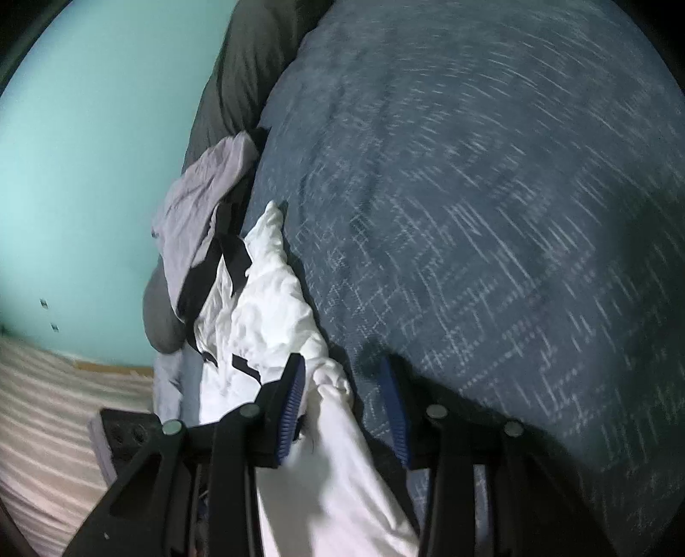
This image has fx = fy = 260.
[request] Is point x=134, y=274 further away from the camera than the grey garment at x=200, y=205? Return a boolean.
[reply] true
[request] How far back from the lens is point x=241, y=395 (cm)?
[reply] around 27.4 centimetres
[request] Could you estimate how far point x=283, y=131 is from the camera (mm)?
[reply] around 349 millimetres
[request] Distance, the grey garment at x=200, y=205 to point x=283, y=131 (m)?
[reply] around 0.274 metres
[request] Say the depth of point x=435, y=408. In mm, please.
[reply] around 76 millimetres
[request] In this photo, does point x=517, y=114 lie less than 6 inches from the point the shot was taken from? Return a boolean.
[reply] true
